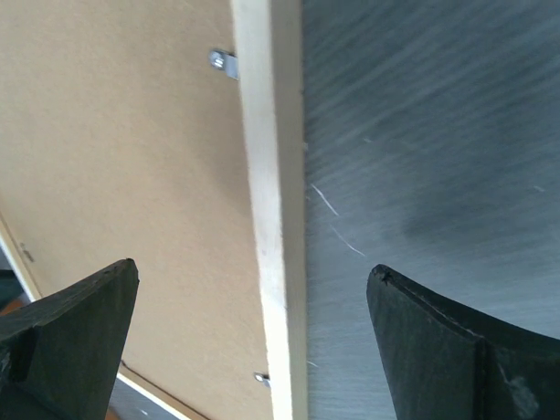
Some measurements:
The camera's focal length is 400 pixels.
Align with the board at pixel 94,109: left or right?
Left
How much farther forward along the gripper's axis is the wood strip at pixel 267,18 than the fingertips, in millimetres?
About 55 millimetres
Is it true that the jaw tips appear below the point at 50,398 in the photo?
No
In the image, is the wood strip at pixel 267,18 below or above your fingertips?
Above
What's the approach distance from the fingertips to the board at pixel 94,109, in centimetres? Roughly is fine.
About 11 centimetres
